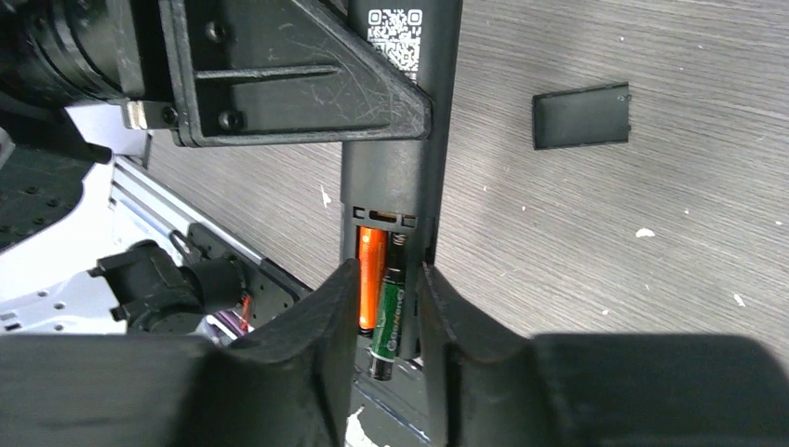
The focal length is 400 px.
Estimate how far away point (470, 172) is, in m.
0.330
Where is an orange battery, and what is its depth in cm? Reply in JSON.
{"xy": [373, 237], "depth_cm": 15.1}
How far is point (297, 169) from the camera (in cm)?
42.6
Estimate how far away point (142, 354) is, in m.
0.033
